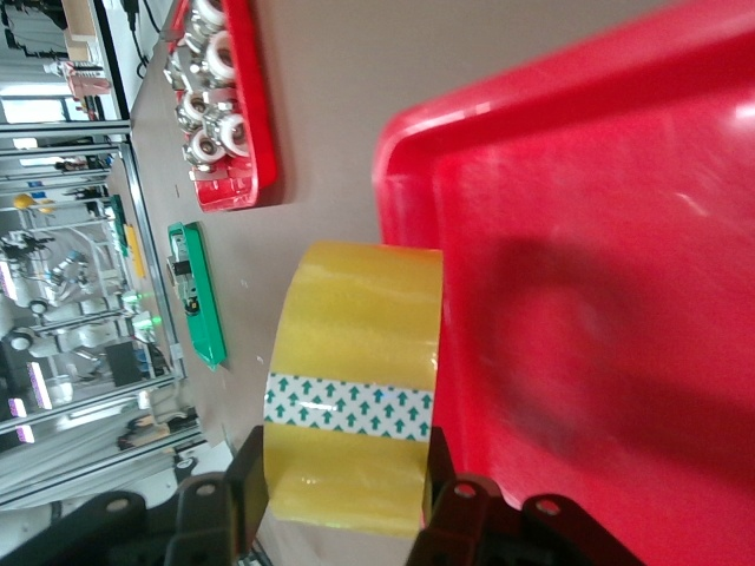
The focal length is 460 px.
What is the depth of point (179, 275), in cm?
102.0
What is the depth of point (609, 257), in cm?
19.0
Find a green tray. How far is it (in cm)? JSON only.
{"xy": [205, 330], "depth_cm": 98.4}
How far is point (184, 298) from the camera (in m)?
1.077
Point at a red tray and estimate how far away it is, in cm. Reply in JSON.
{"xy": [580, 188], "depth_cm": 19.3}
